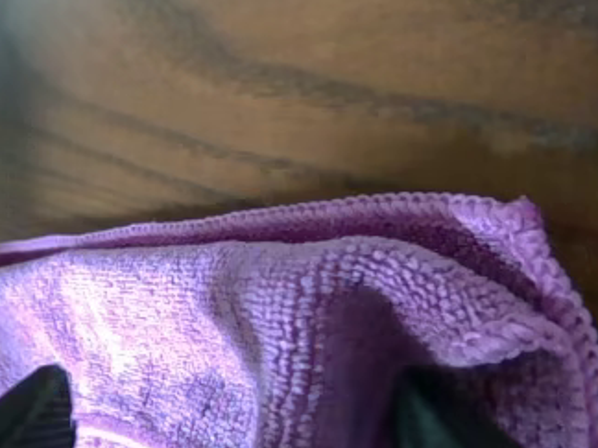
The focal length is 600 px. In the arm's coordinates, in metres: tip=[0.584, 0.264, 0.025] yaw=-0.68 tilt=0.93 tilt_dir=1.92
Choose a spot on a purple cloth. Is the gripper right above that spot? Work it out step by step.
Purple cloth: pixel (233, 325)
Going straight down, the gripper lands at: (239, 407)
Error right in the picture ≈ -0.014 m
Error up in the picture ≈ 0.009 m
Picture right, in the arm's axes = (cos(yaw), sin(yaw)) = (cos(-0.68), sin(-0.68)) = (0.778, -0.629)
Picture up, in the arm's axes = (-sin(yaw), cos(yaw)) = (0.629, 0.778)
Move = error right · picture right + error up · picture up = -0.014 · (0.778, -0.629) + 0.009 · (0.629, 0.778) = (-0.005, 0.016) m
Goal = tip + move = (0.584, 0.264) + (-0.005, 0.016) = (0.579, 0.280) m
Length of the move = √((-0.005)² + 0.016²) = 0.017 m
Lined up (within 0.02 m)? 0.017 < 0.02, so yes
